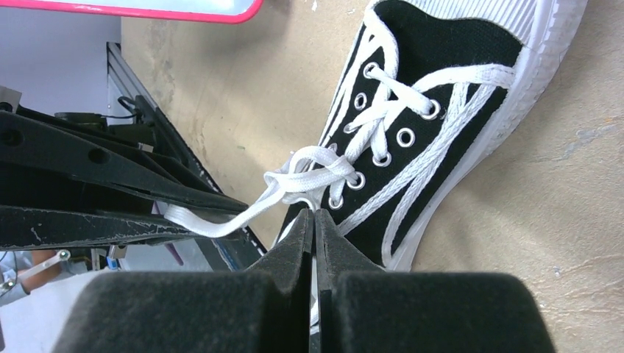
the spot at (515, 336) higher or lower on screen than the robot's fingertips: Lower.
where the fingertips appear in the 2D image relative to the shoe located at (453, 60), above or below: Below.
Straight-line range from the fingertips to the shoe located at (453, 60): 8.8 cm.
